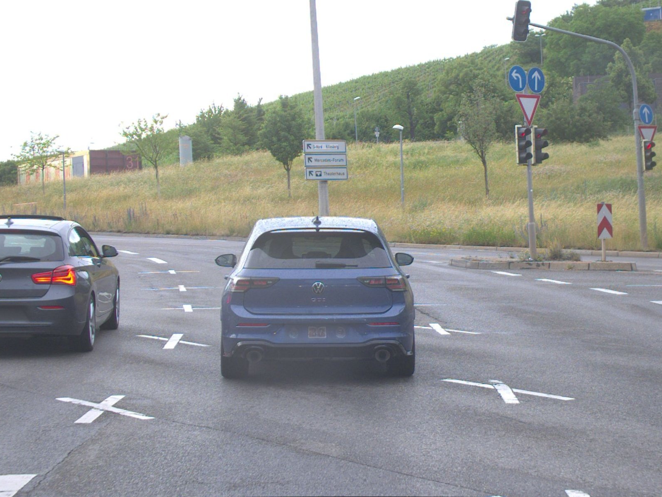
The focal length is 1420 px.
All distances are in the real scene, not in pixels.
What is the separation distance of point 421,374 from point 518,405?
1055mm

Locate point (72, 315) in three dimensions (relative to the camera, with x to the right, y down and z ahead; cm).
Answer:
(-255, 65, 1402)

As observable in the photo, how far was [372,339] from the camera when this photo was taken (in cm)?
1178

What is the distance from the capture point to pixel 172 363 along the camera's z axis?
14.4m

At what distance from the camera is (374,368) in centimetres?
1195

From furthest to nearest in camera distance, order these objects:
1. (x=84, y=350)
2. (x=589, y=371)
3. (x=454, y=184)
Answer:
(x=454, y=184)
(x=84, y=350)
(x=589, y=371)

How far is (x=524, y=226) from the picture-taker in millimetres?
44749

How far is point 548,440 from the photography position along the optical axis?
958 cm

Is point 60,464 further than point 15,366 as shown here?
No

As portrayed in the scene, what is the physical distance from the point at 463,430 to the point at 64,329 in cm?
538

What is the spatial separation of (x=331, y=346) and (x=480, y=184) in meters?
58.3

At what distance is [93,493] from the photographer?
8001 millimetres

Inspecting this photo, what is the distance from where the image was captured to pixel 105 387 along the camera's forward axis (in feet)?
42.0

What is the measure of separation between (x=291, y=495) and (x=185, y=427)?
2.57 m

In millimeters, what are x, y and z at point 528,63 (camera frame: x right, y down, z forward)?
(4367, -4054, 31339)

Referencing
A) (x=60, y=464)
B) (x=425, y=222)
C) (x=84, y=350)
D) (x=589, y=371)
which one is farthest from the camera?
(x=425, y=222)

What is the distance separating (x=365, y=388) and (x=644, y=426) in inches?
112

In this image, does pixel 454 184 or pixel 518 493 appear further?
pixel 454 184

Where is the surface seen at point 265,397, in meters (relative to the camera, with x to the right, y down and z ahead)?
(-0.55, 1.23, 11.85)

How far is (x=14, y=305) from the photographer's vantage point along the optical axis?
46.1 ft

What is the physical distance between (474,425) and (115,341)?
24.0 ft

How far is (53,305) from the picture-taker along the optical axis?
46.1 ft

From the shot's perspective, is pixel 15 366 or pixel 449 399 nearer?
pixel 449 399
